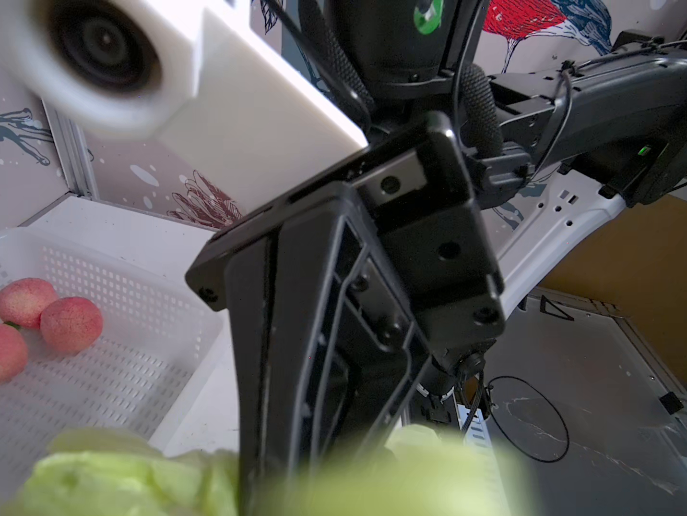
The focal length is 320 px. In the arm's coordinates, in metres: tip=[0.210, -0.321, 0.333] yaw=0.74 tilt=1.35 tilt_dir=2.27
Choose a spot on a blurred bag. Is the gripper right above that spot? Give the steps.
Blurred bag: pixel (377, 509)
Going straight down, the gripper lands: below the picture
Offset right in the picture ~ 0.007 m
Offset up in the picture ~ -0.019 m, after correcting for the viewing angle (in raw pixels, the point is above the landing spot)
Picture right, in the arm's axes = (cos(yaw), sin(yaw)) = (cos(0.74), sin(0.74)) = (0.738, 0.674)
Picture up, in the arm's axes = (-sin(yaw), cos(yaw)) = (-0.674, 0.738)
Move = offset right * picture right + offset up * picture up = 0.007 * (0.738, 0.674) + (-0.019) * (-0.674, 0.738) = (0.018, -0.009) m
Target = tip + move = (0.210, -0.321) + (0.018, -0.009) = (0.228, -0.330) m
Length of the move = sqrt(0.018**2 + (-0.009)**2) = 0.02012 m
Lined up (within 0.02 m)? 0.02012 >= 0.02, so no
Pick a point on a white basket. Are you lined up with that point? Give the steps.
White basket: pixel (128, 296)
Going straight down, the gripper lands: below the picture
Offset right in the picture ~ -0.216 m
Offset up in the picture ~ 0.290 m
Picture right, in the arm's axes = (cos(yaw), sin(yaw)) = (cos(0.74), sin(0.74)) = (0.738, 0.674)
Picture up, in the arm's axes = (-sin(yaw), cos(yaw)) = (-0.674, 0.738)
Move = offset right * picture right + offset up * picture up = -0.216 * (0.738, 0.674) + 0.290 * (-0.674, 0.738) = (-0.355, 0.068) m
Target = tip + move = (0.210, -0.321) + (-0.355, 0.068) = (-0.145, -0.253) m
Length of the move = sqrt((-0.355)**2 + 0.068**2) = 0.361 m
Lined up (within 0.02 m)? 0.361 >= 0.02, so no
